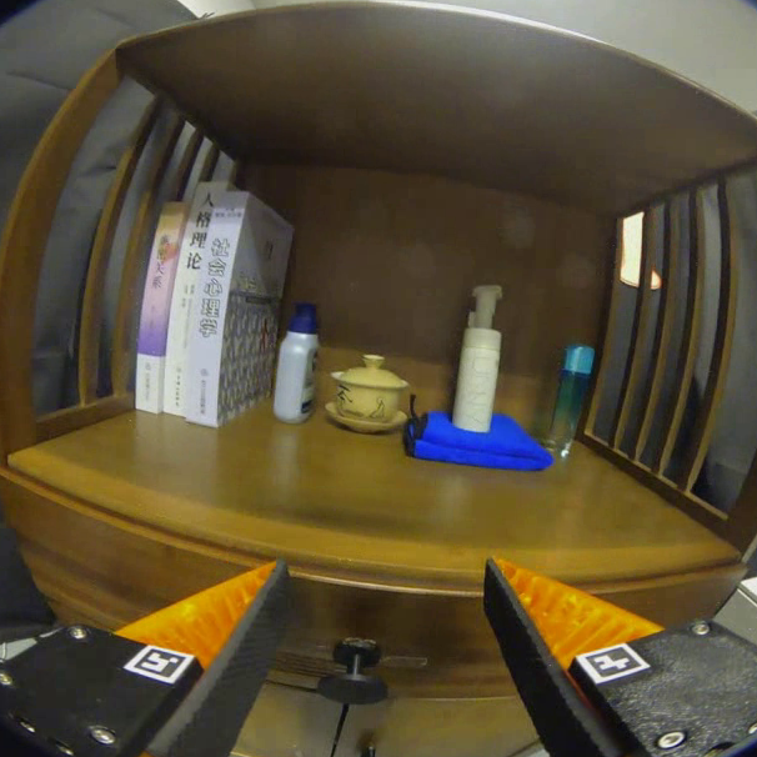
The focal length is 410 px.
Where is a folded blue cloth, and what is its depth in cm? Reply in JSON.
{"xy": [479, 444], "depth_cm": 36.5}
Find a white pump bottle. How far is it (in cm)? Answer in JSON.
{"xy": [479, 364], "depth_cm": 42.7}
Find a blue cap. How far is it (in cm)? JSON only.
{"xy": [305, 319], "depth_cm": 39.4}
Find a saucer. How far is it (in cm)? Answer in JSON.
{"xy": [366, 426], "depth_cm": 40.6}
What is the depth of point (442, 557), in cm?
20.0
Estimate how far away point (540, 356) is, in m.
0.51
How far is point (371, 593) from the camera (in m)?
0.18
